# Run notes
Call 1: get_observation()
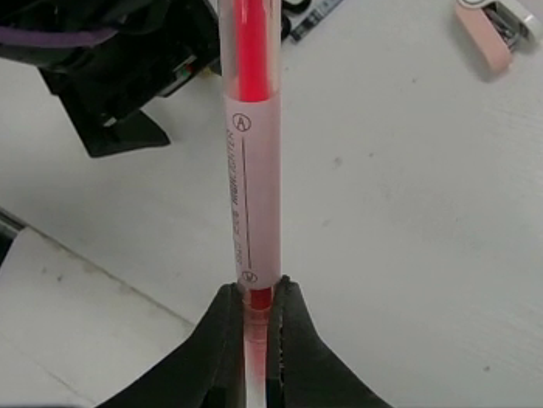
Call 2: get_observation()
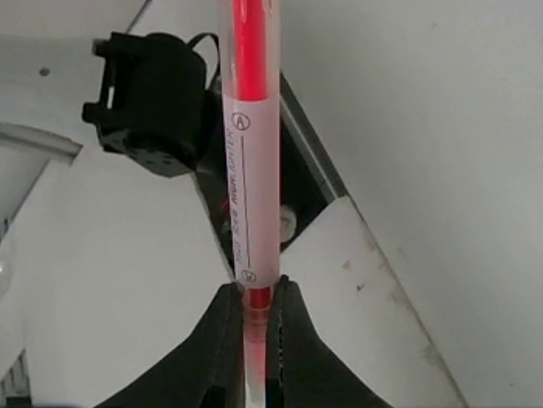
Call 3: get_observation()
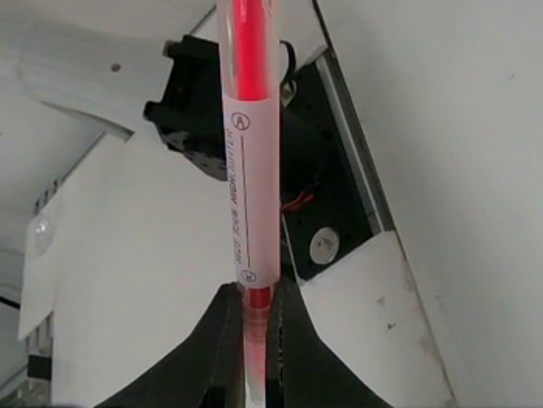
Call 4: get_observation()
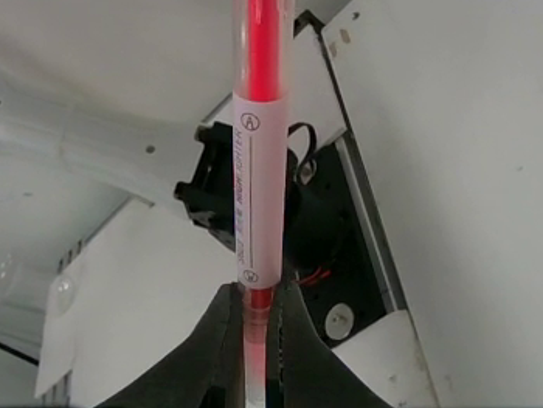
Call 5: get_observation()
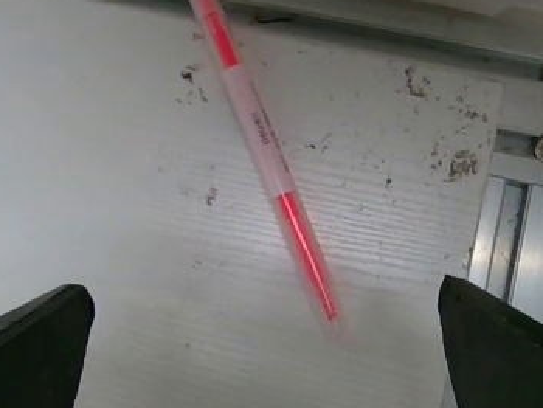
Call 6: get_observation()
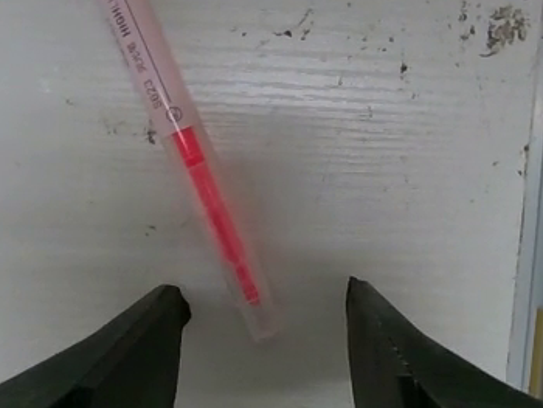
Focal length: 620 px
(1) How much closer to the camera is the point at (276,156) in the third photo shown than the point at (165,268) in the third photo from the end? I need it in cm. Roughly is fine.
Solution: 63 cm
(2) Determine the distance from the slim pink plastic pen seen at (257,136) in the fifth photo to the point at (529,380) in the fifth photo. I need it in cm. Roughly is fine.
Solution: about 14 cm
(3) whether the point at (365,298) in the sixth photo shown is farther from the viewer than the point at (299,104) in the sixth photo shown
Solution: no
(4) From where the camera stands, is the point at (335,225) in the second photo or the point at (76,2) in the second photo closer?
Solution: the point at (335,225) in the second photo
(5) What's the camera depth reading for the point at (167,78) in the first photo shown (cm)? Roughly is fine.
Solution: about 39 cm
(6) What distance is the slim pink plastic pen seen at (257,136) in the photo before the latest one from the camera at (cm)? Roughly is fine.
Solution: about 22 cm
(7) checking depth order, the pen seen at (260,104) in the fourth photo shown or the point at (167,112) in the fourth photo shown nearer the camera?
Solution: the pen seen at (260,104) in the fourth photo shown
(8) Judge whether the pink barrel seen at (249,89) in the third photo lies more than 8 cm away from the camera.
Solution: yes
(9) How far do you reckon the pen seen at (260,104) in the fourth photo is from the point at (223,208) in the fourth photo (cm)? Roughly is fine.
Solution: about 32 cm
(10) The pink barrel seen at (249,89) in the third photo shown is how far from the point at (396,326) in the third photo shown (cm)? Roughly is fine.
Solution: about 32 cm
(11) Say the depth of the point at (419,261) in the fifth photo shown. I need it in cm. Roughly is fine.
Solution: about 21 cm
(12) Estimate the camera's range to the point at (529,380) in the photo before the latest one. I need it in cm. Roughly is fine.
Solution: about 9 cm
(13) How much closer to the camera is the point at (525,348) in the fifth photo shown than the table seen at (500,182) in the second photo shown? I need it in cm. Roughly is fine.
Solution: 25 cm
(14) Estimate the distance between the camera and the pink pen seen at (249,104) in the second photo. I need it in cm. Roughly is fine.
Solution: about 11 cm
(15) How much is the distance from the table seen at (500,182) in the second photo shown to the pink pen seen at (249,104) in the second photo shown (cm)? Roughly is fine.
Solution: about 28 cm
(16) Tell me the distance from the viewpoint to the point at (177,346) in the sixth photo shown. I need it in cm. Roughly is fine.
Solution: about 14 cm
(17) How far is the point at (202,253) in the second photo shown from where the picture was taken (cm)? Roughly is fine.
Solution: about 54 cm
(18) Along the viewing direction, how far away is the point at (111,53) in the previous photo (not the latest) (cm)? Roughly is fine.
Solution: about 23 cm
